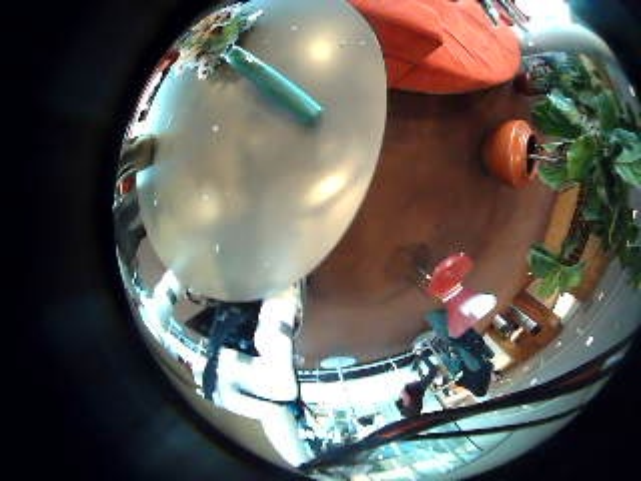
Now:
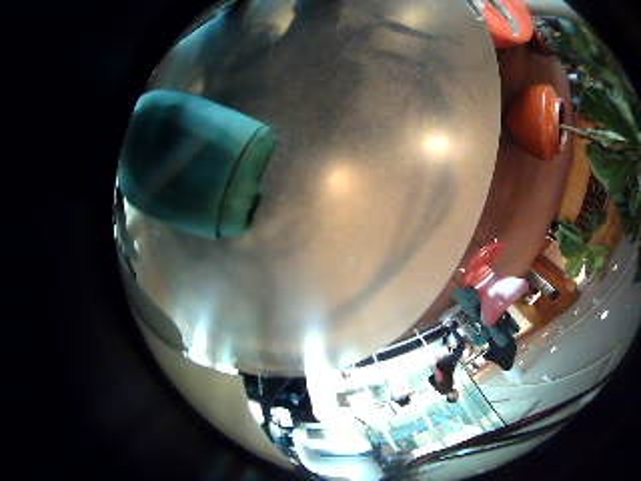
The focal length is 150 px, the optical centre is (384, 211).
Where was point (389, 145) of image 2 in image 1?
[345, 121]
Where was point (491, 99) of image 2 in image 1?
[379, 113]
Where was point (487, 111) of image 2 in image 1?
[377, 116]
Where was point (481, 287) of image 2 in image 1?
[450, 300]
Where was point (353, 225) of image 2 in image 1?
[334, 136]
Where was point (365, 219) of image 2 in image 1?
[337, 135]
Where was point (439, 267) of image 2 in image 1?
[360, 167]
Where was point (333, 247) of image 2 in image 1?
[327, 141]
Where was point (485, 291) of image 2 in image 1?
[456, 307]
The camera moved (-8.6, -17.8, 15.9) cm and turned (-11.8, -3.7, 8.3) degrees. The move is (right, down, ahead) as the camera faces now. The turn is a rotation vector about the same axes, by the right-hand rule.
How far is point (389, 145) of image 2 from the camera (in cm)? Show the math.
Match in image 1: (345, 121)
Lens distortion: too large to triangulate
Depth: about 5.5 cm
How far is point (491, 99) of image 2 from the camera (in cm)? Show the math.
Match in image 1: (379, 113)
Lens distortion: too large to triangulate
Depth: about 5.9 cm
